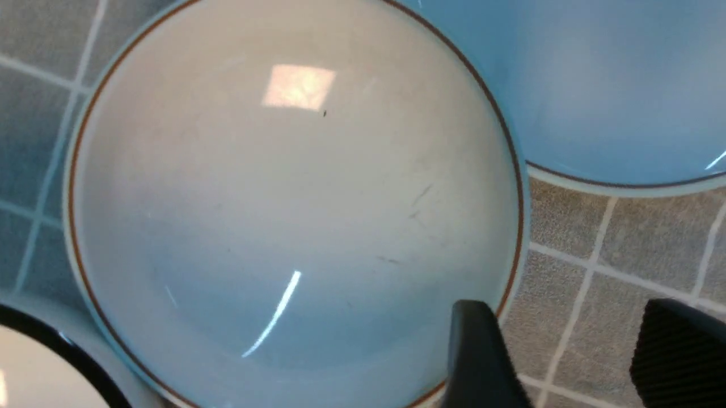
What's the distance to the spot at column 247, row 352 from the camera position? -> roughly 0.171 meters
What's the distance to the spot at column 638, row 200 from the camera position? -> roughly 0.183 meters
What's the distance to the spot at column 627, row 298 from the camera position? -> roughly 0.185 meters
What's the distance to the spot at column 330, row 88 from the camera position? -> roughly 0.175 meters
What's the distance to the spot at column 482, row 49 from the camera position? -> roughly 0.168 meters
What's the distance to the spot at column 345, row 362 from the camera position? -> roughly 0.177 meters
